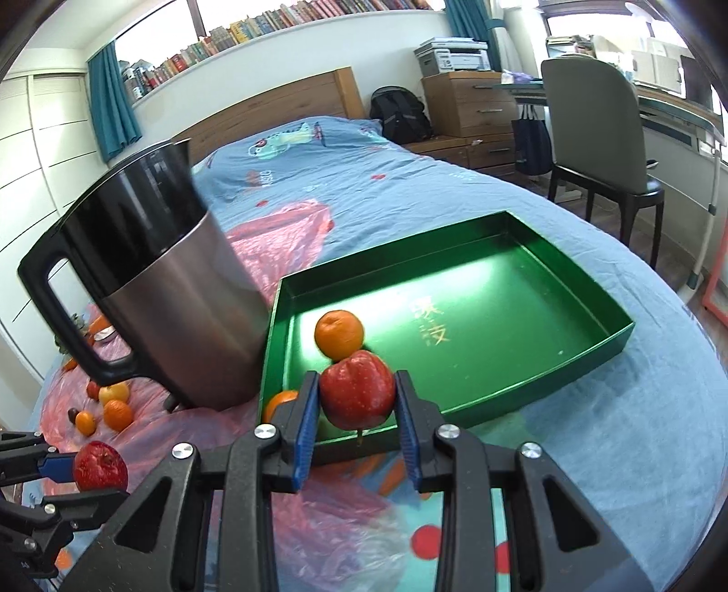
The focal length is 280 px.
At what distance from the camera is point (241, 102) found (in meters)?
1.277

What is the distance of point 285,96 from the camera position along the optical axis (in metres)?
1.313

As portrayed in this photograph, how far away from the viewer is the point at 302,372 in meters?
0.249

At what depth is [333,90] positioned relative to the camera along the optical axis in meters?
1.342

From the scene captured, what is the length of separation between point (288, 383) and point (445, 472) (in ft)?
0.652

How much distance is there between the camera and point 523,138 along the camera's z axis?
3.695 feet

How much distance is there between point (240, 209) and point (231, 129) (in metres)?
1.016

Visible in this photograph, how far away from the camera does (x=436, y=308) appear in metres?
0.259

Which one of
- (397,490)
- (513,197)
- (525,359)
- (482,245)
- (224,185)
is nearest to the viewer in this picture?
(397,490)

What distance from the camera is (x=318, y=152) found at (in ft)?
3.697

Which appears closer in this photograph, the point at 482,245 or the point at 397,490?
the point at 397,490

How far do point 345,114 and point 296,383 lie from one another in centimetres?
173.4

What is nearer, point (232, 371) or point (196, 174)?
point (232, 371)

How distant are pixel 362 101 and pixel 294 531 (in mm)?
1949

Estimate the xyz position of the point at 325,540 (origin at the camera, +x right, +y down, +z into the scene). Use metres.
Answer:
(-0.018, 0.143, 0.125)

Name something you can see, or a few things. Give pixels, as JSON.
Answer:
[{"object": "chair", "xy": [596, 123]}]

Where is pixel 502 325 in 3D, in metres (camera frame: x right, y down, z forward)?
(0.128, 0.017, 0.221)

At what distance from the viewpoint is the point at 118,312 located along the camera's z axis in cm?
16.4
